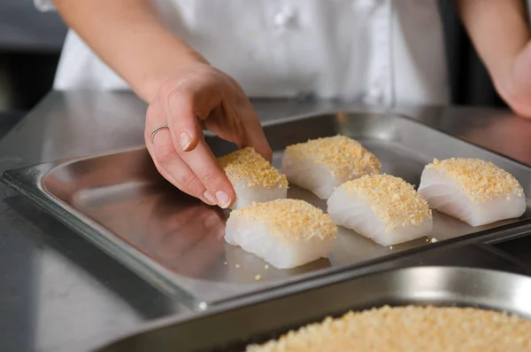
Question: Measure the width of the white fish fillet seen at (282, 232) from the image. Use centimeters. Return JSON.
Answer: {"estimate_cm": 4.4}

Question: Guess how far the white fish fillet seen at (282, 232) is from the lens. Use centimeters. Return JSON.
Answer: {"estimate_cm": 76.5}

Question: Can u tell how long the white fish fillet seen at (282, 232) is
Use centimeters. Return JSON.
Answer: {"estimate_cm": 7.0}

